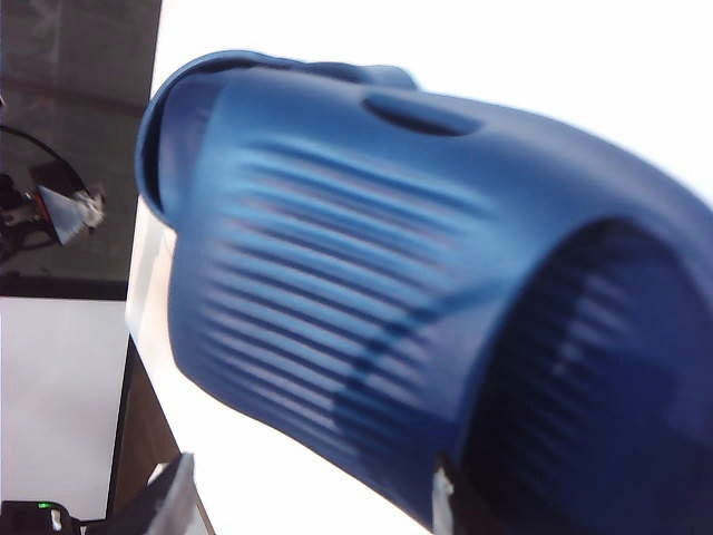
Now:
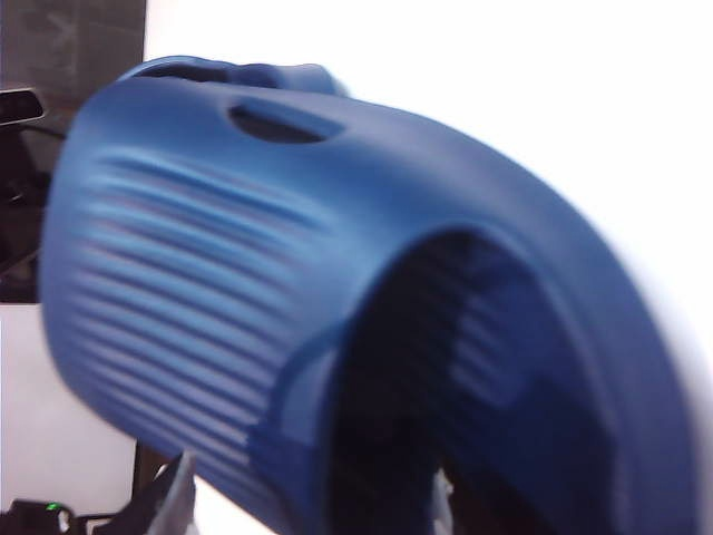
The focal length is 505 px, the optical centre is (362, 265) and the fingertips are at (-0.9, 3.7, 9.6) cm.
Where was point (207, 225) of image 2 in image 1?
[358, 208]
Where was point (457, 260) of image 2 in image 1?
[584, 246]
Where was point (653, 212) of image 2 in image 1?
out of view
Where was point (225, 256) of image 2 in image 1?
[377, 237]
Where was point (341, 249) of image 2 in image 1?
[503, 231]
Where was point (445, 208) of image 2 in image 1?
[600, 199]
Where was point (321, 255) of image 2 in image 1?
[482, 238]
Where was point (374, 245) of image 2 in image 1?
[537, 230]
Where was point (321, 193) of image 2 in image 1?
[474, 181]
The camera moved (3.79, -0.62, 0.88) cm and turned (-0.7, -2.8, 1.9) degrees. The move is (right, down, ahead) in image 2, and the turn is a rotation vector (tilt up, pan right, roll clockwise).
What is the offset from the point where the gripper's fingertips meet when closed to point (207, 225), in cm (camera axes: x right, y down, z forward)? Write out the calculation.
Same point in image 1: (358, 208)
Lens distortion: small
Without the rotation = (358, 208) rotated by (0.7, 2.8, -1.9) degrees = (381, 201)
Shift in x = 381 − 207 = 174 px
Pixels from centre = 381 − 362 = 19 px
Depth = (focal length × move right − pixels from centre × move ahead) / shift = (505 × 3.79 − 19 × 0.88) / 174 = (1913.95 − 16.72) / 174 = 1897.23 / 174 = 10.9 cm
Right of the camera = (x − centre x) × depth / focal length = (207 − 362) × 10.9 / 505 = -3.3 cm
Down from the camera = (y − centre y) × depth / focal length = (225 − 265) × 10.9 / 505 = -0.9 cm
From the fingertips = (right, down, depth) − fingertips = (-3.3, -0.9, 10.9) − (-0.9, 3.7, 9.6) = (-2.4, -4.6, 1.3) cm
Between the fingers? no
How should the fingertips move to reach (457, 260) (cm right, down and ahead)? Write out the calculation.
Same point in image 1: (584, 246)
Lens distortion: small
Without the rotation = (584, 246) rotated by (0.7, 2.8, -1.9) degrees = (613, 231)
Shift in x = 613 − 457 = 156 px
Pixels from centre = 613 − 362 = 251 px
Depth = (focal length × move right − pixels from centre × move ahead) / shift = (505 × 3.79 − 251 × 0.88) / 156 = (1913.95 − 220.88) / 156 = 1693.07 / 156 = 10.9 cm
Right of the camera = (x − centre x) × depth / focal length = (457 − 362) × 10.9 / 505 = 2.1 cm
Down from the camera = (y − centre y) × depth / focal length = (260 − 265) × 10.9 / 505 = -0.1 cm
From the fingertips = (right, down, depth) − fingertips = (2.1, -0.1, 10.9) − (-0.9, 3.7, 9.6) = (3.0, -3.8, 1.3) cm
Between the fingers? no
